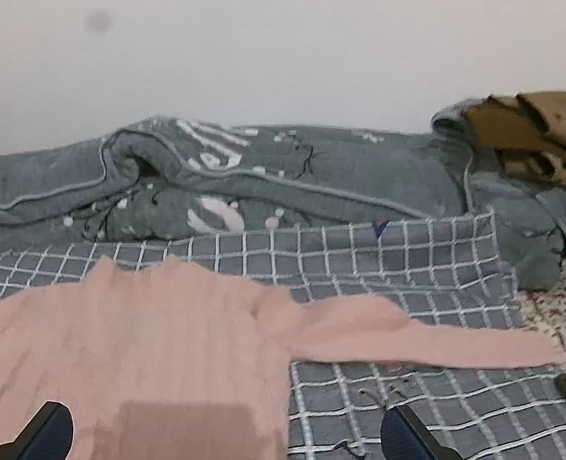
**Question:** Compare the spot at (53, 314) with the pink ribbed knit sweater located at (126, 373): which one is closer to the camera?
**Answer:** The pink ribbed knit sweater located at (126, 373)

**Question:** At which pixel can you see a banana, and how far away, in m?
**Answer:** I don't see a banana.

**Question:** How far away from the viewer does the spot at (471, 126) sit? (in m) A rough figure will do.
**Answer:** 0.56 m

